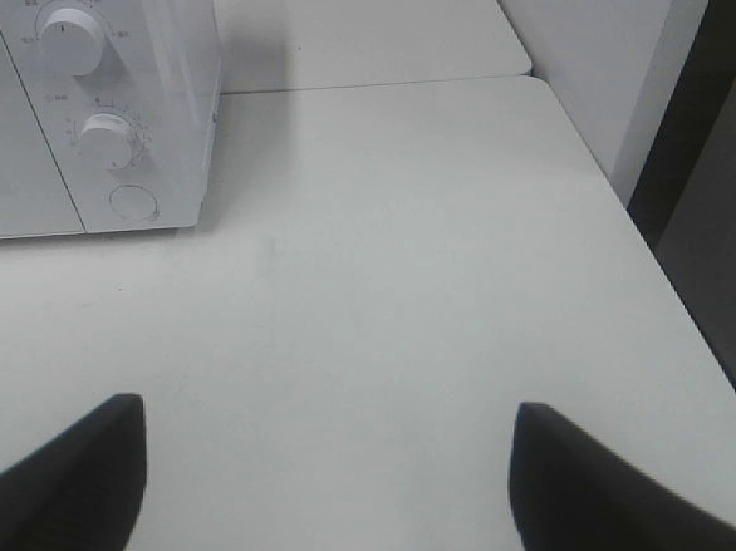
Operator: If the picture stays fixed, which way must the frame move to put the timer knob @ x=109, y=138 in the centre, right or left?
Robot: left
Operator: Calling sorted(objects, key=lambda o: o.y) on pixel coordinates with y pointing down, which is first, the round button @ x=73, y=43 or the timer knob?
Robot: the round button
Operator: If rows were numbered upward starting from the bottom edge, which of the timer knob or the round button @ x=73, y=43 would be in a higher-numbered row?
Robot: the round button
